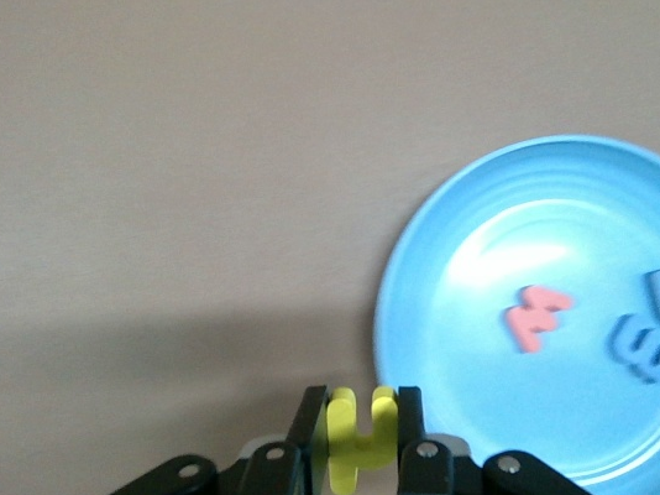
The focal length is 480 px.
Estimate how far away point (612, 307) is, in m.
0.255
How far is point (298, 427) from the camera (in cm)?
13.2
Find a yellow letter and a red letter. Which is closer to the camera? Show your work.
Yellow letter: pixel (354, 438), depth: about 14.6 cm
Red letter: pixel (537, 316), depth: about 24.5 cm
Depths: 14.6 < 24.5
Answer: yellow letter
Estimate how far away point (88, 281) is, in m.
0.242
